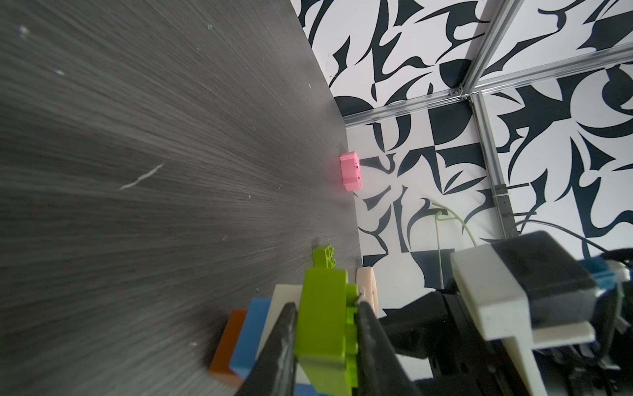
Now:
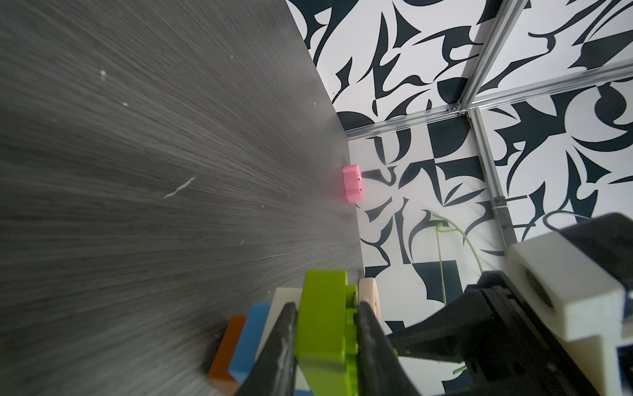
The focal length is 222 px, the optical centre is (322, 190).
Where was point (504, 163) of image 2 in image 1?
[507, 150]
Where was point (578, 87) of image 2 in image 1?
[586, 70]
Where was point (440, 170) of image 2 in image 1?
[440, 157]
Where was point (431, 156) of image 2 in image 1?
[431, 143]
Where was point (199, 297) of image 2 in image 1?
[170, 302]
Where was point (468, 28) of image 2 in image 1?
[474, 3]
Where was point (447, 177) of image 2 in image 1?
[447, 165]
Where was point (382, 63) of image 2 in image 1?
[381, 43]
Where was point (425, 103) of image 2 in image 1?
[426, 87]
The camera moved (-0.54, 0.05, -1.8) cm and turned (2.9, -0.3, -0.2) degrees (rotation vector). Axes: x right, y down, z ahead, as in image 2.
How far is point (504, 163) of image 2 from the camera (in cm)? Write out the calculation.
In image 1: (507, 150)
Lens distortion: small
Corrected for the turn = (507, 150) rotated by (-2.9, 0.3, 0.2) degrees = (508, 162)
Parallax in x = 508 − 504 = 4 px, too small to triangulate
Depth ≈ 71.0 cm
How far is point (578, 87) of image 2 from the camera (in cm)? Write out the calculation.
In image 1: (586, 70)
Lens distortion: small, but non-square pixels can throw off triangulation
Depth ≈ 68.6 cm
